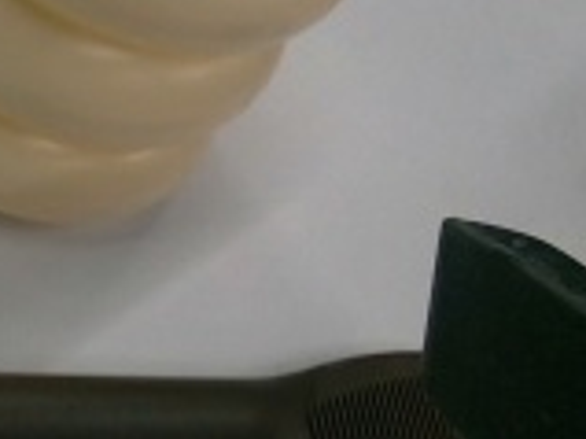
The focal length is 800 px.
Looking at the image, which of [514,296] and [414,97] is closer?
[514,296]

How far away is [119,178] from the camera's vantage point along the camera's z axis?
188 millimetres

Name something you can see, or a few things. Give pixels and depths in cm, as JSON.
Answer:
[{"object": "handle", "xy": [119, 415], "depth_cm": 17.1}]

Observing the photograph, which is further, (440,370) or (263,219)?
(263,219)

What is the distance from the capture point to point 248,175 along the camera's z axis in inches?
10.11

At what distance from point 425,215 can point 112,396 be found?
0.154 meters

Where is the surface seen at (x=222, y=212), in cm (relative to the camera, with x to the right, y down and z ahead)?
(-2.2, -0.2, 24.2)

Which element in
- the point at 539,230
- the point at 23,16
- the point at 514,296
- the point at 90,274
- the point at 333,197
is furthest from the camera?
the point at 539,230

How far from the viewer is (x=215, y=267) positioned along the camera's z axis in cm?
22.9

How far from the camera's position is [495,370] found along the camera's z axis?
10.1 cm

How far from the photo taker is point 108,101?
0.160 m

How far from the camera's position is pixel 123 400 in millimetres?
173

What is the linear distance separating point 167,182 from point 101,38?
5.7cm

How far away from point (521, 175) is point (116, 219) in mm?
184

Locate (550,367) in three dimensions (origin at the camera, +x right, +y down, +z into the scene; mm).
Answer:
(26, 16, 92)

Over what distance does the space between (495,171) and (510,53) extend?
7.9cm

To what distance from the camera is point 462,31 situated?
37.7cm

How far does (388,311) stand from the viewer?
25.9 cm
